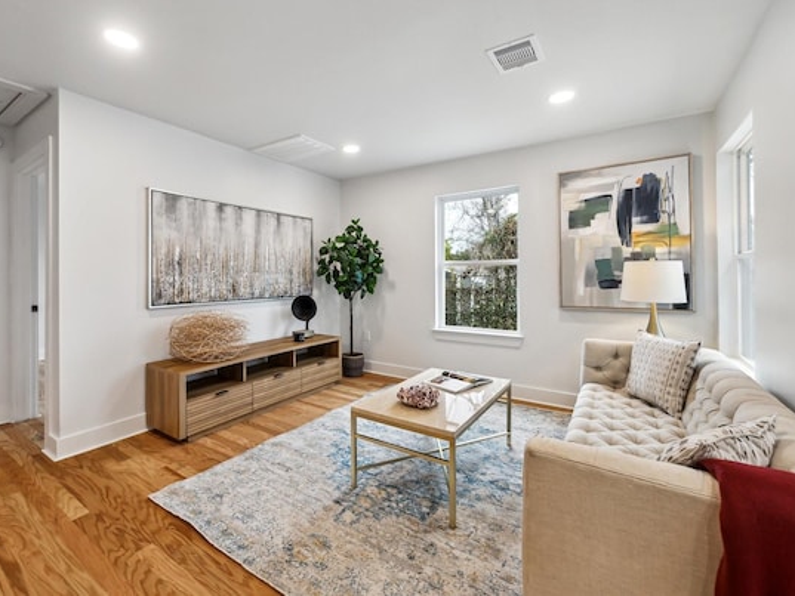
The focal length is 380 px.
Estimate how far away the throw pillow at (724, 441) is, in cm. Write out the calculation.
Opposite edges: (662, 448), (774, 448)
Actual size: about 31.7 cm
Apparent size = 774 - 662 = 112 px
Depth = focal length * actual size / apparent size = 380 * 31.7 / 112 = 107.6 cm
